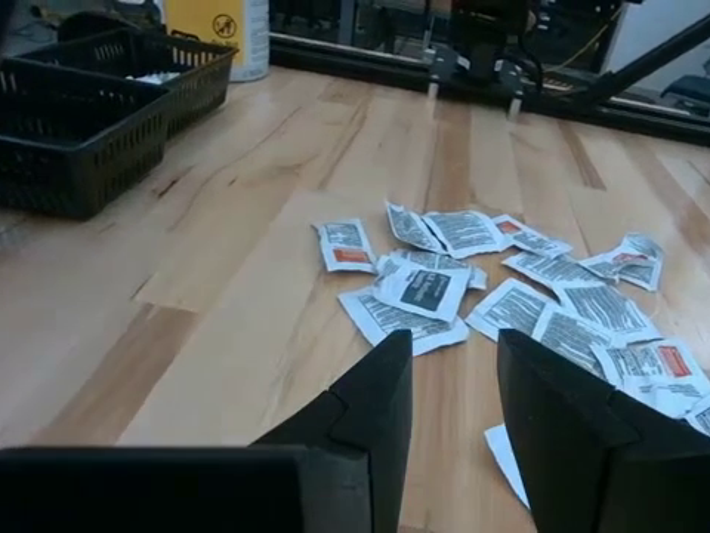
To slide the basket at (74, 125) away from the centre of the photo, which side of it should I push, left or right?
(A) left
(B) right
-> (B)
Is the left half of the image free of the basket at (74, 125)?
(A) no
(B) yes
-> (A)
